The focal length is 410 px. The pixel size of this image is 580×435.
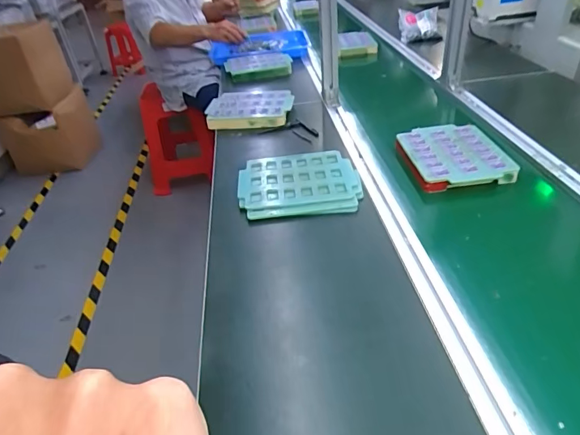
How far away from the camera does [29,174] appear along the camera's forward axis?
2416 mm

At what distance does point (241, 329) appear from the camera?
53.9 centimetres

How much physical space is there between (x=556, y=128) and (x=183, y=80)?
4.692ft

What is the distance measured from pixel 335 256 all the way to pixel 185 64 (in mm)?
1408

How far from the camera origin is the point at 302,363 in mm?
501

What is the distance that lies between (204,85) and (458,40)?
44.54 inches

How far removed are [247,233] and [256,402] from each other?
32.3 cm

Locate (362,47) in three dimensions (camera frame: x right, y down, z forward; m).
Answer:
(0.268, -0.632, 1.533)

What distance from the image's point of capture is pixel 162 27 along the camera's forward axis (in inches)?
61.22

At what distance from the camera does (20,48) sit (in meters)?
2.098

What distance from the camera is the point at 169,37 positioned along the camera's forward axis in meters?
1.589

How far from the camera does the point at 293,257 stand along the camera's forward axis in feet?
2.126

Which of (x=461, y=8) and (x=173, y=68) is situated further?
(x=173, y=68)

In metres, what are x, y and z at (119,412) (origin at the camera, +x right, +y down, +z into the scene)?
(-0.041, 0.047, 0.100)

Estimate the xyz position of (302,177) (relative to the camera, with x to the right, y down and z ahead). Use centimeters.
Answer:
(2.5, -7.9, 81.4)

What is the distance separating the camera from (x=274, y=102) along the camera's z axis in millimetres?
1095

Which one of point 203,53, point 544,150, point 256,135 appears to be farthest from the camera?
point 203,53

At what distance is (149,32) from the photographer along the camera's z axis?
5.122 ft

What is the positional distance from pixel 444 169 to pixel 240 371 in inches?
20.87

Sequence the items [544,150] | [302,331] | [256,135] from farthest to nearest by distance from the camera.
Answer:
[256,135], [544,150], [302,331]

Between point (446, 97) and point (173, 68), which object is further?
point (173, 68)

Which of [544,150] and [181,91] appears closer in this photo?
[544,150]

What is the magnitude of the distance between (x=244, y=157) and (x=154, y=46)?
1.014 metres
